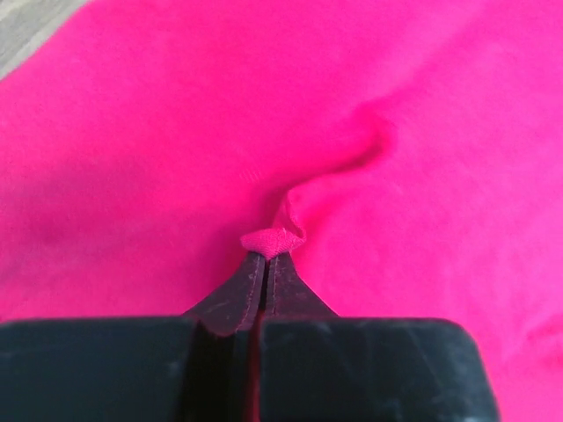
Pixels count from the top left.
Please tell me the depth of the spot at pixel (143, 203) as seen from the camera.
Roughly 15.7cm from the viewpoint.
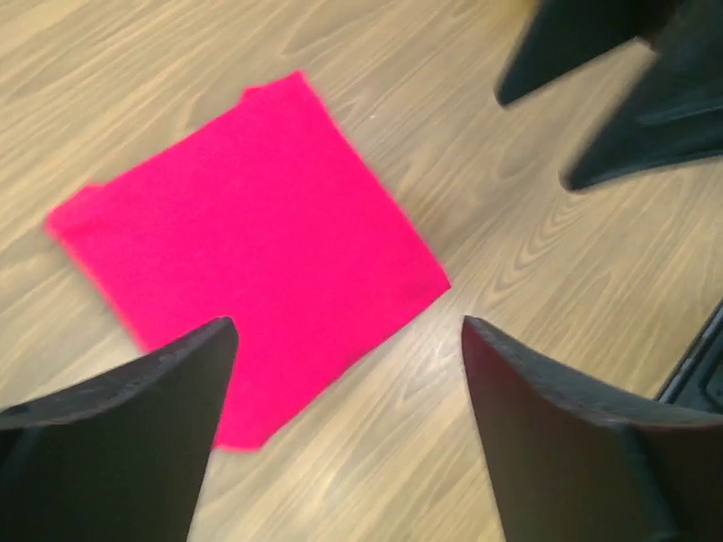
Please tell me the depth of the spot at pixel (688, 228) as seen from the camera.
Roughly 45.6cm from the viewpoint.
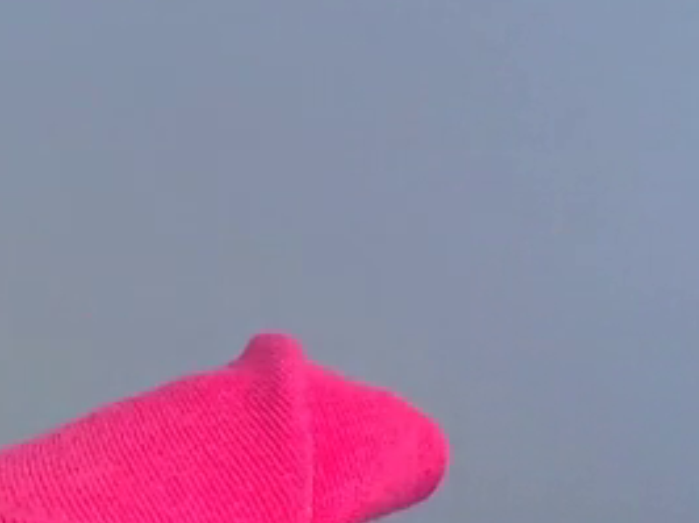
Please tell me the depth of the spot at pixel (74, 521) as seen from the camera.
Roughly 9.2cm from the viewpoint.
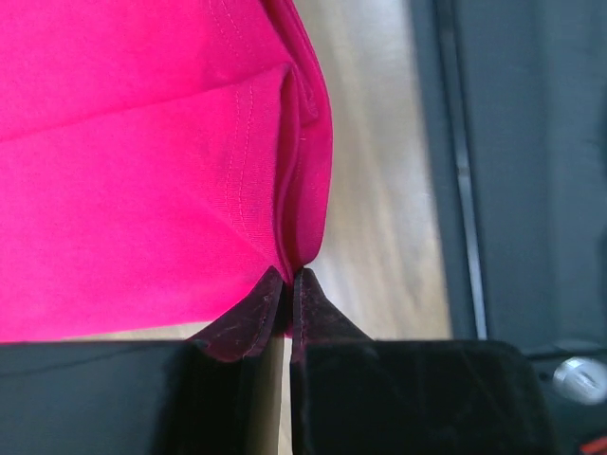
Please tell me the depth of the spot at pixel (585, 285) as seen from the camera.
Roughly 20.4cm from the viewpoint.
